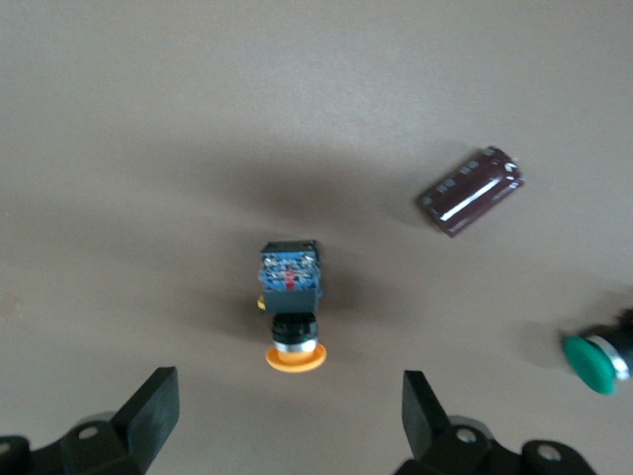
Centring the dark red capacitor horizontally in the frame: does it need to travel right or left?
Left.
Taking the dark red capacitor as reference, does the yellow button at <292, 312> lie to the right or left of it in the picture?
Left.
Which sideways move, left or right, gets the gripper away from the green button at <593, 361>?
Left.
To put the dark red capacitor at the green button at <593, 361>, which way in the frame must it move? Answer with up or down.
Down.
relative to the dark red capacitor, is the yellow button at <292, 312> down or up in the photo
Down.
